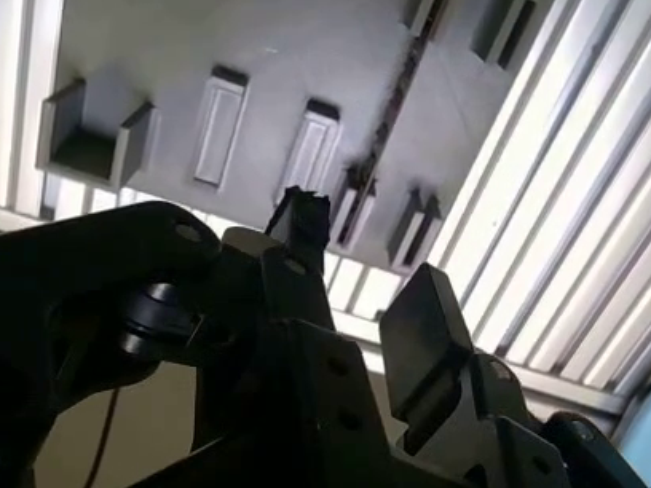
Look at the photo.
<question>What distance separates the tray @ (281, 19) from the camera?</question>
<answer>About 29.4 centimetres.</answer>
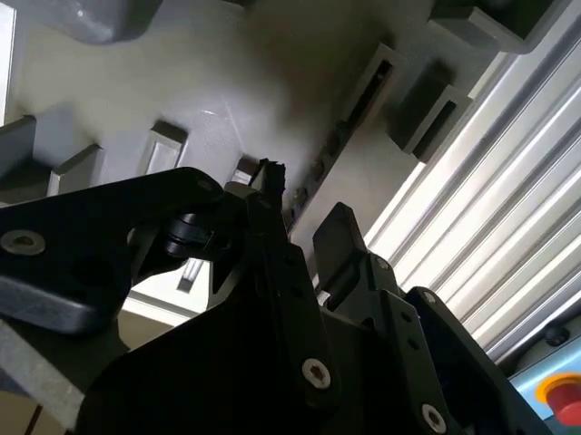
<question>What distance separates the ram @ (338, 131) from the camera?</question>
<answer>About 17.8 centimetres.</answer>
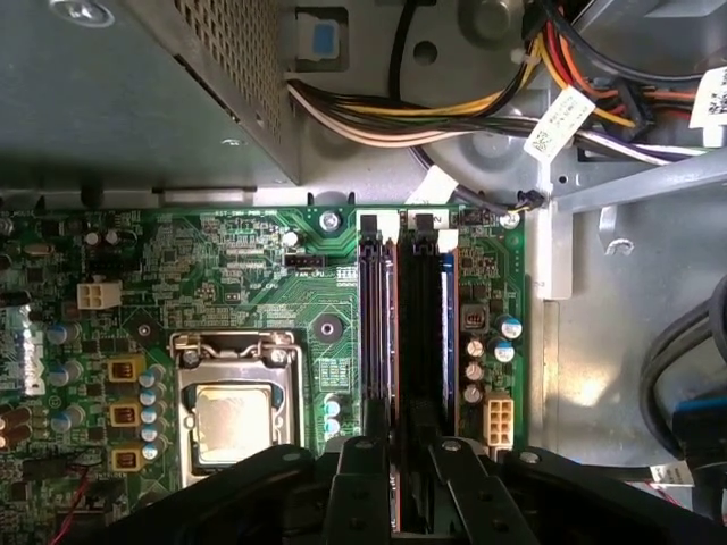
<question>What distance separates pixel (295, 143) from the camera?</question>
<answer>About 17.7 centimetres.</answer>
